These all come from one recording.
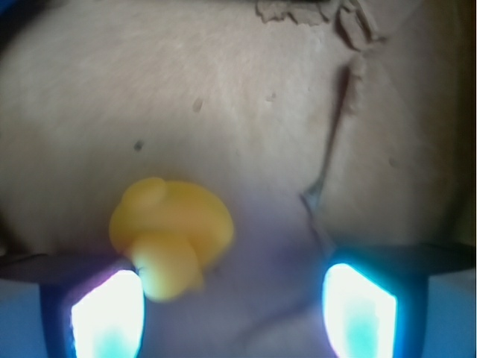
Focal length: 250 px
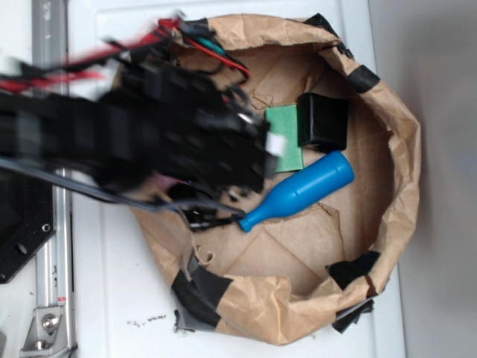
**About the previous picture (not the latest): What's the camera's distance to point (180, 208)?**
72 millimetres

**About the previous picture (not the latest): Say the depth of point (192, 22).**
65 millimetres

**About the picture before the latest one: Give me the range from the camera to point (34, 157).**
65 millimetres

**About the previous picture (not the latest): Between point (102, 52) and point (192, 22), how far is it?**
26 millimetres

